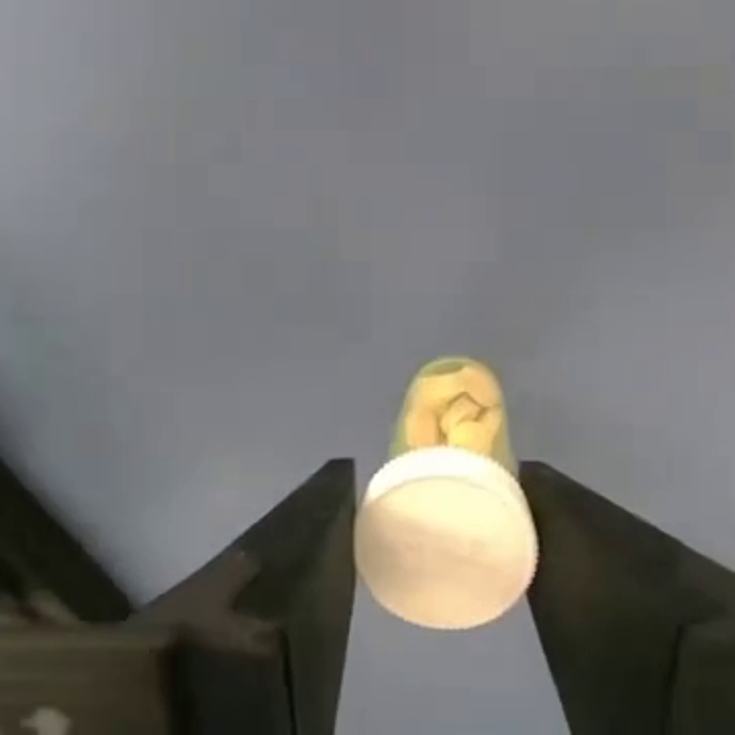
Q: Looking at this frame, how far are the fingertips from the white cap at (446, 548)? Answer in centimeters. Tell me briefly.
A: The white cap at (446, 548) is located 2.1 cm from the end effector's fingertips.
